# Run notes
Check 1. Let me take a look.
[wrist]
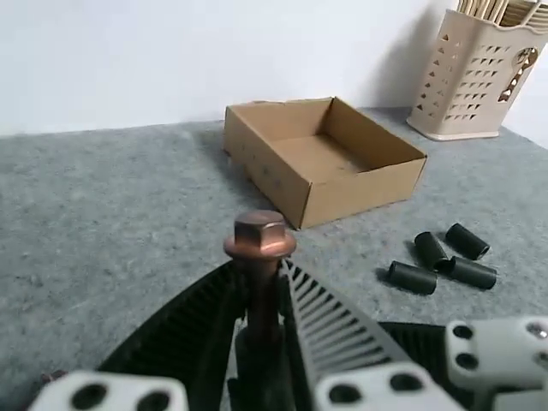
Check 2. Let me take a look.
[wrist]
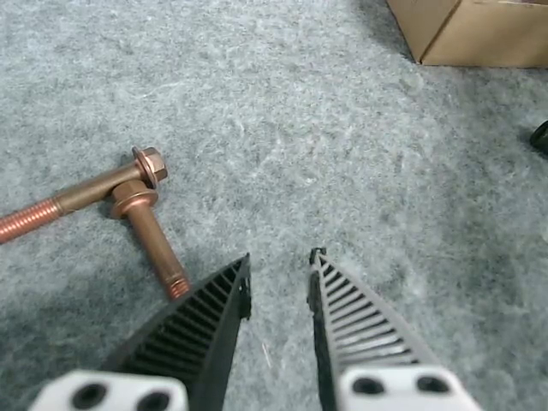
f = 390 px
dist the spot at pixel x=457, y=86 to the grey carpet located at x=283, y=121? Looks like 12.9 cm.
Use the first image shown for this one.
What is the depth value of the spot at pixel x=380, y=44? Roughly 55.4 cm.
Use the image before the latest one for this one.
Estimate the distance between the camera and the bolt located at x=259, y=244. Roughly 11.4 cm.
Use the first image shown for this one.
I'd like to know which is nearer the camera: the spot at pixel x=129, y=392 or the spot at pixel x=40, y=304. The spot at pixel x=129, y=392 sits closer.
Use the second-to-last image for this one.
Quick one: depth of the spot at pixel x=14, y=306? 22.4 cm from the camera.
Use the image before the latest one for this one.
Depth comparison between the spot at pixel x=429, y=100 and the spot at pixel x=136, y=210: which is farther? The spot at pixel x=429, y=100, by depth.
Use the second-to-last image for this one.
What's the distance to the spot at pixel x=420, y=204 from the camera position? 37.8 cm or so.
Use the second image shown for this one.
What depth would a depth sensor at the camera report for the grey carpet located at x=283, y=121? I'd say 21.5 cm.
